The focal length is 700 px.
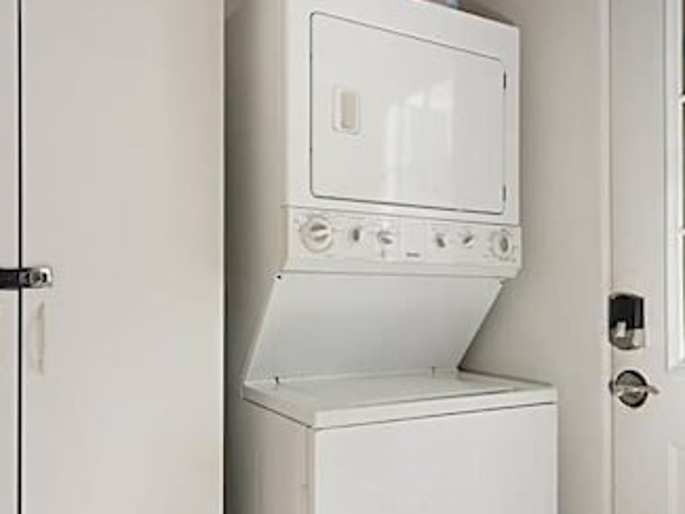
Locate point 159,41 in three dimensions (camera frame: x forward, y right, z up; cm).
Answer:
(165, -41, 48)

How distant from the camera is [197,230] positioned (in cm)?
167

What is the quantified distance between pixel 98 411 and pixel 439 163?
3.37ft

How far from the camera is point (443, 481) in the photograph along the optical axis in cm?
165

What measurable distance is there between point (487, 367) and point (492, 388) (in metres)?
0.35

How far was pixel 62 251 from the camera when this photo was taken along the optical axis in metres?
1.53

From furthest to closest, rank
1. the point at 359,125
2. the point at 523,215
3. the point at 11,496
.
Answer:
the point at 523,215 > the point at 359,125 > the point at 11,496

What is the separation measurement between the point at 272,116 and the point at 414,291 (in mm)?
594

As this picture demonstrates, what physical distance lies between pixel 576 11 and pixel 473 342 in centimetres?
102

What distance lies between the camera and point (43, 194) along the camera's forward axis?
4.98 ft

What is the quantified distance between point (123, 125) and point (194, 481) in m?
0.82

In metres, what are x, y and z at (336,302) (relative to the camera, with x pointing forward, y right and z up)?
(1.83, -0.01, -0.12)

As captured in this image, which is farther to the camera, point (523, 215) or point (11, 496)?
point (523, 215)

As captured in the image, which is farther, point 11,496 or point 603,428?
point 603,428

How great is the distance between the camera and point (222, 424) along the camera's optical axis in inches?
66.0

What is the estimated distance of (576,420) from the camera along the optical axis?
184 cm

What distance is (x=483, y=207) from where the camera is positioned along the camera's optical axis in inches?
75.6

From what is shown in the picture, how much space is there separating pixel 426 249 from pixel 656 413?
2.31ft

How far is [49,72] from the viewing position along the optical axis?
5.04 ft

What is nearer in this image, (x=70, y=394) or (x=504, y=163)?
(x=70, y=394)

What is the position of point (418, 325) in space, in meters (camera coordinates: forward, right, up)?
(2.02, 0.22, -0.20)

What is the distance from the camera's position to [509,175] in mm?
1971

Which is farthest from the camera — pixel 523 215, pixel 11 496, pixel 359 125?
pixel 523 215
